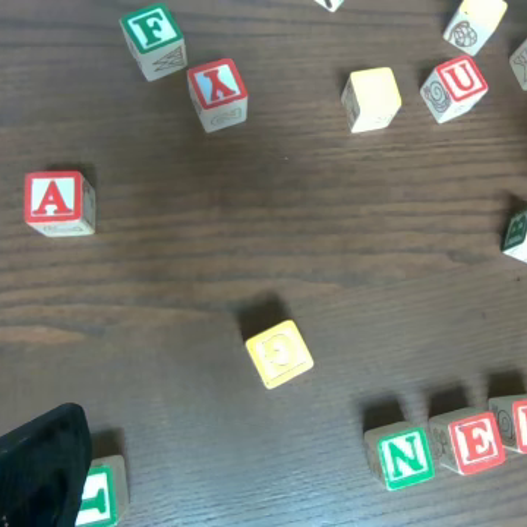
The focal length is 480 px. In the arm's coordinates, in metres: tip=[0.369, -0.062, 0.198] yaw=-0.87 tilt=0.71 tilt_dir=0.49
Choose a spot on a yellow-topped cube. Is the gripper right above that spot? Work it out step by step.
Yellow-topped cube: at (372, 100)
Spot straight below the gripper: (252, 396)
Gap right in the picture ≈ 0.068 m
Gap up in the picture ≈ 0.187 m
Picture right, in the arm's axes = (cos(yaw), sin(yaw)) = (cos(-0.87), sin(-0.87)) = (0.645, -0.764)
Picture up, in the arm's axes = (-sin(yaw), cos(yaw)) = (0.764, 0.645)
Move = gap right × picture right + gap up × picture up = 0.068 × (0.645, -0.764) + 0.187 × (0.764, 0.645) = (0.187, 0.069) m
New position = tip + move = (0.369, -0.062) + (0.187, 0.069) = (0.556, 0.007) m
Length of the move = √(0.187² + 0.069²) = 0.199 m
Lined up (within 0.02 m)? 0.199 ≥ 0.02, so no
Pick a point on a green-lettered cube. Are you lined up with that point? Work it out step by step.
Green-lettered cube: at (394, 441)
Spot straight below the gripper: (252, 396)
Gap right in the picture ≈ 0.080 m
Gap up in the picture ≈ -0.023 m
Picture right, in the arm's axes = (cos(yaw), sin(yaw)) = (cos(-0.87), sin(-0.87)) = (0.645, -0.764)
Picture up, in the arm's axes = (-sin(yaw), cos(yaw)) = (0.764, 0.645)
Move = gap right × picture right + gap up × picture up = 0.080 × (0.645, -0.764) + (-0.023) × (0.764, 0.645) = (0.034, -0.076) m
New position = tip + move = (0.369, -0.062) + (0.034, -0.076) = (0.403, -0.138) m
Length of the move = √(0.034² + (-0.076)²) = 0.083 m
Lined up (within 0.02 m)? 0.083 ≥ 0.02, so no
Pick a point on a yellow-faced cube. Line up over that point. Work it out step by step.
Yellow-faced cube: at (280, 356)
Spot straight below the gripper: (252, 396)
Gap right in the picture ≈ 0.013 m
Gap up in the picture ≈ 0.023 m
Picture right, in the arm's axes = (cos(yaw), sin(yaw)) = (cos(-0.87), sin(-0.87)) = (0.645, -0.764)
Picture up, in the arm's axes = (-sin(yaw), cos(yaw)) = (0.764, 0.645)
Move = gap right × picture right + gap up × picture up = 0.013 × (0.645, -0.764) + 0.023 × (0.764, 0.645) = (0.026, 0.005) m
New position = tip + move = (0.369, -0.062) + (0.026, 0.005) = (0.395, -0.057) m
Length of the move = √(0.026² + 0.005²) = 0.026 m
Lined up already (within 0.02 m)? 0.026 ≥ 0.02, so no
